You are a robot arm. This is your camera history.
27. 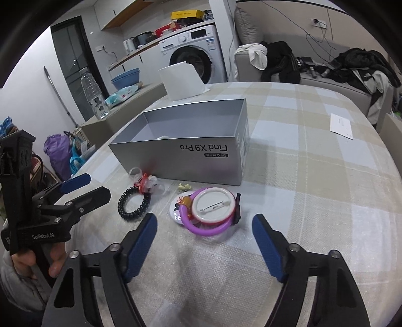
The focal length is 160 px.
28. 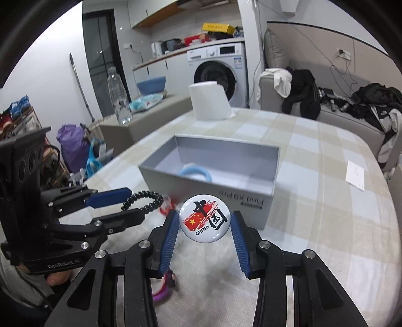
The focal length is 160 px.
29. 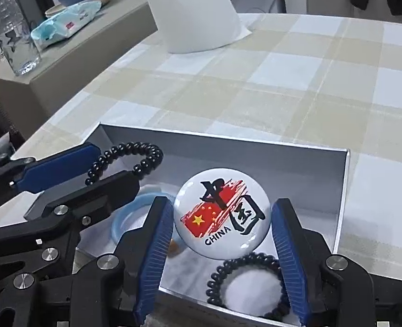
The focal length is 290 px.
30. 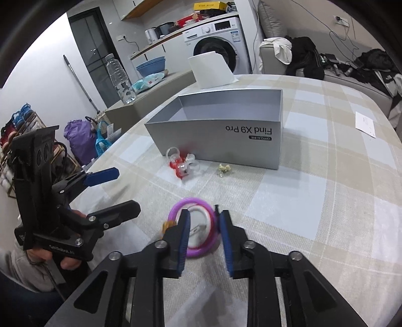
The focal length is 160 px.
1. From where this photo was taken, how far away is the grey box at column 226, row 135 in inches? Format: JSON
{"answer_in": 6.4}
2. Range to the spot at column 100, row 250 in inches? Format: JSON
{"answer_in": 5.9}
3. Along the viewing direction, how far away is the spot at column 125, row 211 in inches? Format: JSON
{"answer_in": 5.1}
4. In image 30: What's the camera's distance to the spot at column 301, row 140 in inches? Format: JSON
{"answer_in": 7.4}
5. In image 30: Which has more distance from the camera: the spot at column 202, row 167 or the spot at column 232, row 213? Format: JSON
{"answer": "spot at column 202, row 167"}
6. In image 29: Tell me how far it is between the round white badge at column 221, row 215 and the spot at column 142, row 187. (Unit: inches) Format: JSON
{"answer_in": 4.6}
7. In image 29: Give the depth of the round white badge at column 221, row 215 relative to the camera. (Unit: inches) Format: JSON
{"answer_in": 4.8}
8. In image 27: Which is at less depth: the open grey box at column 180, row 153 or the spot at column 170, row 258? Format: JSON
{"answer": "spot at column 170, row 258"}
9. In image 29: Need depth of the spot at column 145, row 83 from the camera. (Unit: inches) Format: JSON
{"answer_in": 15.1}
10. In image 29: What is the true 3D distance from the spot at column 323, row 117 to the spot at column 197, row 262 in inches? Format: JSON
{"answer_in": 6.8}
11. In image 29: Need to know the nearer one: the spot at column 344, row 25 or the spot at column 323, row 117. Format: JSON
{"answer": "spot at column 323, row 117"}
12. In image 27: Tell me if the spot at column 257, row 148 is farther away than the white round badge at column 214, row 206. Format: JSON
{"answer": true}
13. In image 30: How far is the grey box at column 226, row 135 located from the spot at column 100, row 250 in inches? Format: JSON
{"answer_in": 8.4}
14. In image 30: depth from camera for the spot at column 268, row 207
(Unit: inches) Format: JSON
{"answer_in": 5.6}
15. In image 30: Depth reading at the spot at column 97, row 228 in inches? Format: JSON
{"answer_in": 4.0}
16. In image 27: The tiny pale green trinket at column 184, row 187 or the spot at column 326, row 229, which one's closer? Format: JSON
{"answer": "spot at column 326, row 229"}
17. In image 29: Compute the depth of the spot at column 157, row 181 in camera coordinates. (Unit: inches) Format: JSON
{"answer_in": 9.5}
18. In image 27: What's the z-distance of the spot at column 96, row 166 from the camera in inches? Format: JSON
{"answer_in": 11.3}
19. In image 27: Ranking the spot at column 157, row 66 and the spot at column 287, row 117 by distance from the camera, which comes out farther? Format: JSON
{"answer": "spot at column 157, row 66"}
